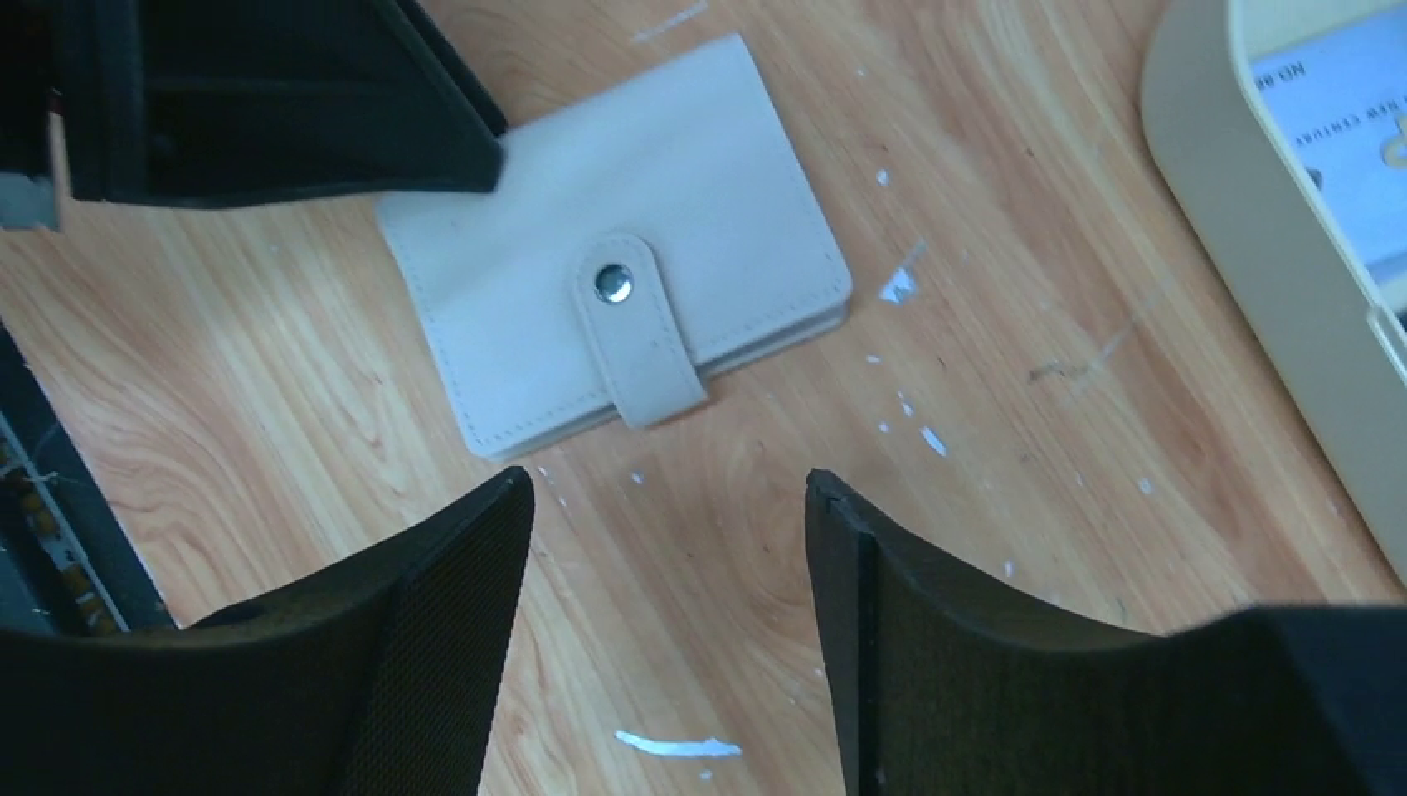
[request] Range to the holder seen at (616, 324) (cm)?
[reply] 17.3 centimeters
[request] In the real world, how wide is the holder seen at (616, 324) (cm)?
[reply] 10.4 centimeters
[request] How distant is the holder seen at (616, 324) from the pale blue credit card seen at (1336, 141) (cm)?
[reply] 17.5 centimeters
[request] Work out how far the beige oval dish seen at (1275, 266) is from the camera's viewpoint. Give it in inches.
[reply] 6.0 inches
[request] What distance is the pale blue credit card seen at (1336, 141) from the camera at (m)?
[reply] 0.166 meters
